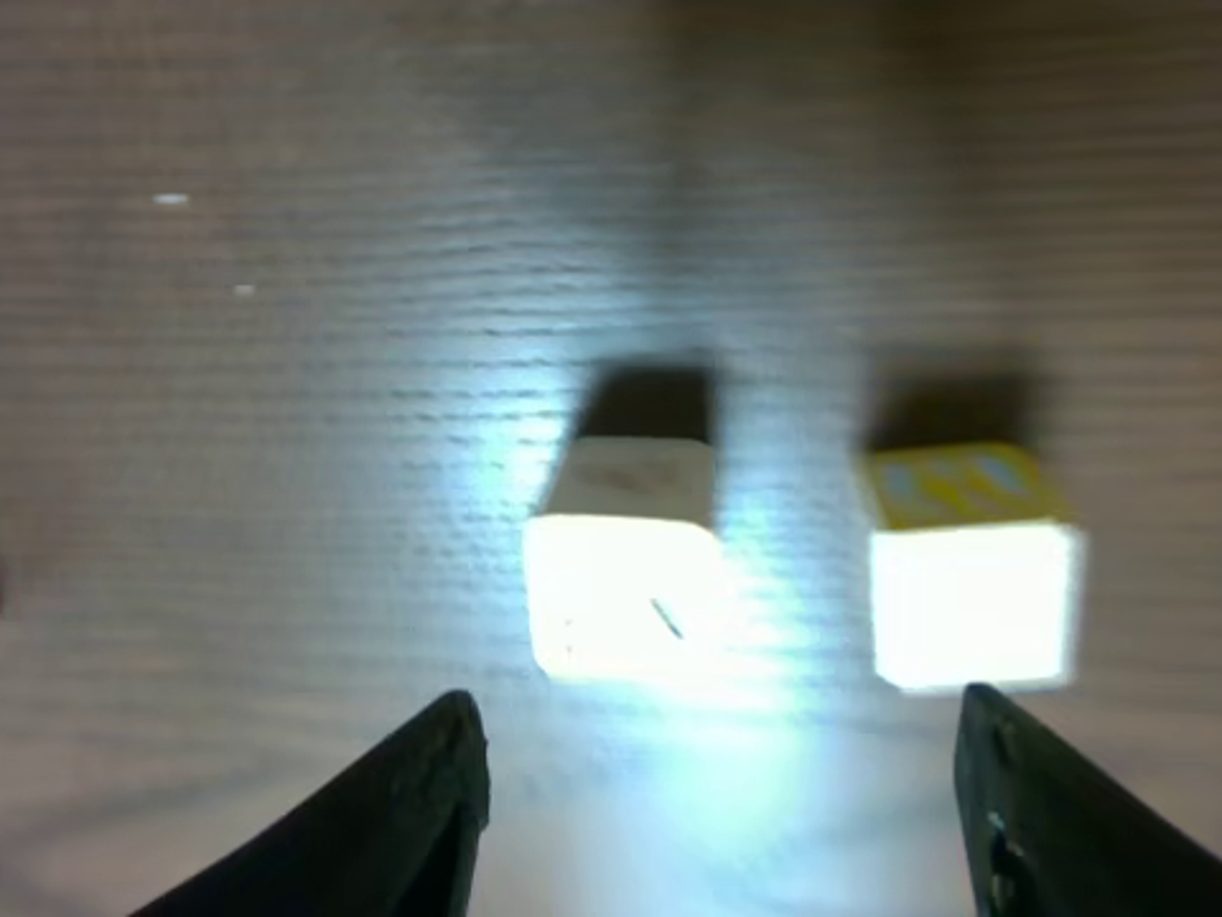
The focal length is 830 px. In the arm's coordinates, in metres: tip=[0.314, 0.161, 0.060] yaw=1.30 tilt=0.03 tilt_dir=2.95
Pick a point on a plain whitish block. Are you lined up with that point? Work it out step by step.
Plain whitish block: pixel (625, 551)
Going straight down, the gripper lands at: (706, 574)
Gap right in the image ~ -0.013 m
Gap up in the image ~ 0.004 m
Image right, in the arm's axes = (cos(yaw), sin(yaw)) = (cos(1.30), sin(1.30)) = (0.267, 0.964)
Image up, in the arm's axes = (-sin(yaw), cos(yaw)) = (-0.964, 0.267)
Move = gap right * image right + gap up * image up = -0.013 * (0.267, 0.964) + 0.004 * (-0.964, 0.267) = (-0.007, -0.011) m
Goal = tip + move = (0.314, 0.161) + (-0.007, -0.011) = (0.307, 0.150) m
Distance to move = sqrt((-0.007)**2 + (-0.011)**2) = 0.013 m
Lined up (within 0.02 m)? 0.013 < 0.02, so yes
